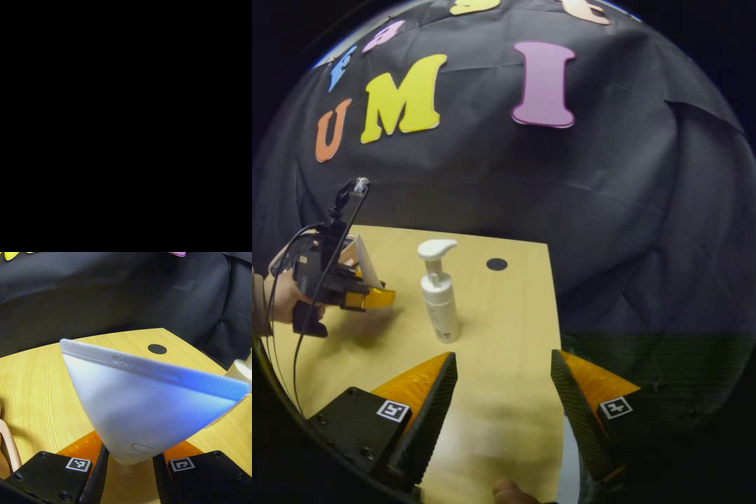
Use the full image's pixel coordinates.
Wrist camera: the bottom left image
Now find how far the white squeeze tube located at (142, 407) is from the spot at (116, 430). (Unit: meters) 0.029
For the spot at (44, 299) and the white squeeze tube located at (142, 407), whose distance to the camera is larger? spot at (44, 299)
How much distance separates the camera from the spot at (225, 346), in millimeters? 515
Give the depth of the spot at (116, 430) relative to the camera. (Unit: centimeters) 6.8
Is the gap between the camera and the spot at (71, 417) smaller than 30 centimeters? Yep
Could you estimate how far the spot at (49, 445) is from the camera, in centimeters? 14.0
